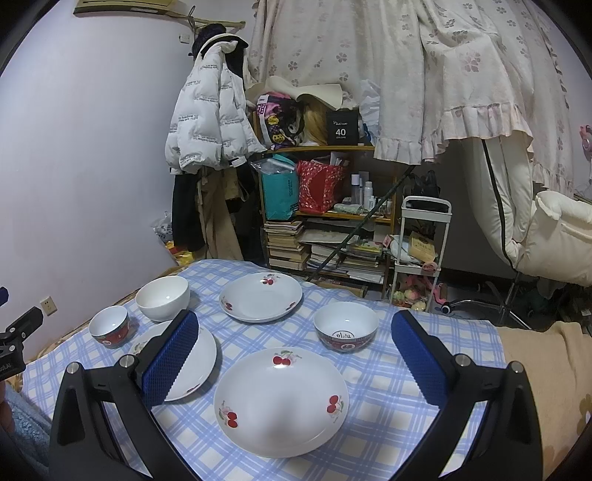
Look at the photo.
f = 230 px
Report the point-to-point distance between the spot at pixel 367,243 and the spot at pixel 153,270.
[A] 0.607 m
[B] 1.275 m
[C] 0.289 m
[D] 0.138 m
B
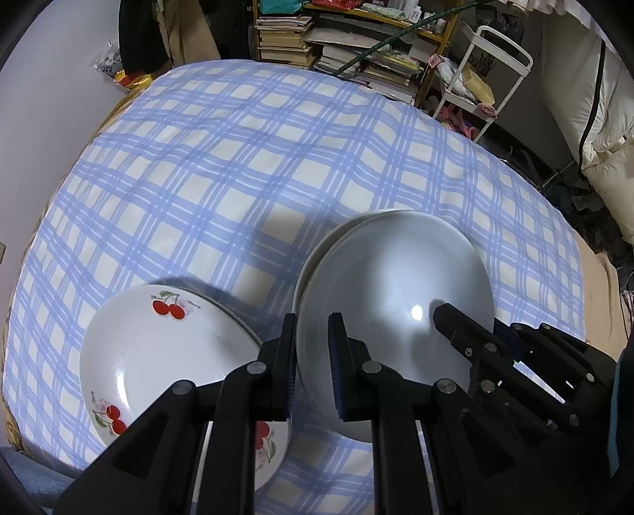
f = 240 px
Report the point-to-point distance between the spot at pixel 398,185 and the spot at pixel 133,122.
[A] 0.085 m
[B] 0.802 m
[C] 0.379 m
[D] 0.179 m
C
